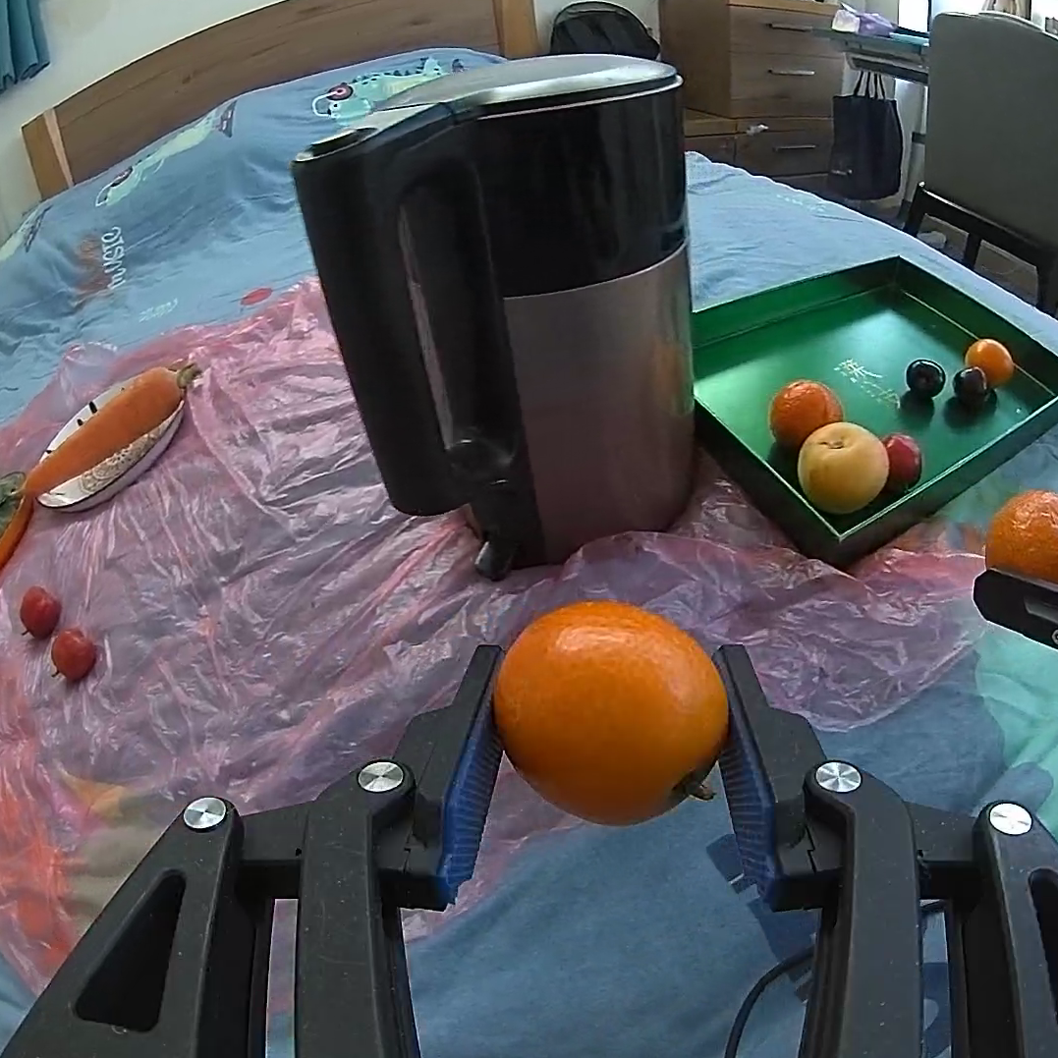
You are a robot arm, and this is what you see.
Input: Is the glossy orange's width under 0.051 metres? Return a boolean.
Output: True
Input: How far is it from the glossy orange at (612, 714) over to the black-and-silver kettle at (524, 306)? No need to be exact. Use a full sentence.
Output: Measured in 3D, the distance from the glossy orange to the black-and-silver kettle is 0.17 metres.
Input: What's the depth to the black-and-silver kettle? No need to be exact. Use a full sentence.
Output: The black-and-silver kettle has a depth from the camera of 0.22 metres.
